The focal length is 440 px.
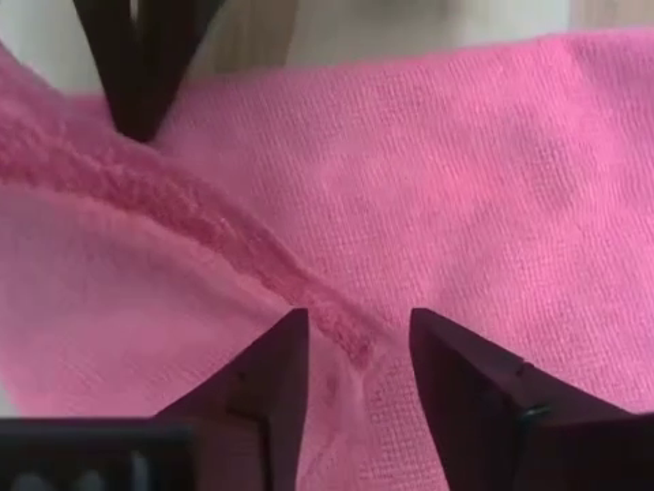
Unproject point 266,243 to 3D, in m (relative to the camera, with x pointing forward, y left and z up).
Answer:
(0.128, 0.018, 0.001)

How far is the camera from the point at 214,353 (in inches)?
4.92

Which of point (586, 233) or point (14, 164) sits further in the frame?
point (586, 233)

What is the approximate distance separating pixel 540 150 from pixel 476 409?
0.323 ft

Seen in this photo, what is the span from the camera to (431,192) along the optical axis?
13.7 centimetres

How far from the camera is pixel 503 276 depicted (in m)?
0.137

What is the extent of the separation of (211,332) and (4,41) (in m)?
0.110

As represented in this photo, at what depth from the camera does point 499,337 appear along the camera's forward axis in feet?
0.442

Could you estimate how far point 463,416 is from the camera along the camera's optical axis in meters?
0.077

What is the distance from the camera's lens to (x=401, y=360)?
0.131 metres

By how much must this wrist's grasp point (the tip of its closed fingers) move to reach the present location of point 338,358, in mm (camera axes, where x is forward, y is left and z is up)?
(19, 5, -14)

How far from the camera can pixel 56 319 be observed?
0.122m

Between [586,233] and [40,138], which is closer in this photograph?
[40,138]

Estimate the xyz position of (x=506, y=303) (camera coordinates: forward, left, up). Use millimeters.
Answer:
(136, -55, -18)

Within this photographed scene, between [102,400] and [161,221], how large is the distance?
0.053 metres

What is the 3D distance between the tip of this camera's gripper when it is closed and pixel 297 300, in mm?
25

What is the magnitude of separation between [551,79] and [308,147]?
0.082m

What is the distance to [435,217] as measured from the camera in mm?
137

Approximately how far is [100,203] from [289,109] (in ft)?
0.204

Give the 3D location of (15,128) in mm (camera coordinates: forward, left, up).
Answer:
(116, 84, 31)

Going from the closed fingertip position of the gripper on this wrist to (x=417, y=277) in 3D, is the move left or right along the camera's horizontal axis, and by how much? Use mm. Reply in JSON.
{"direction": "right", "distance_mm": 19}

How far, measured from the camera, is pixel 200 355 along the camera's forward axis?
0.125 meters

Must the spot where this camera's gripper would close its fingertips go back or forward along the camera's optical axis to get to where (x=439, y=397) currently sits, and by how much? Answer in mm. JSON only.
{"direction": "back", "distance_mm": 22}

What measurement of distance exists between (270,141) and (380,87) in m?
0.039
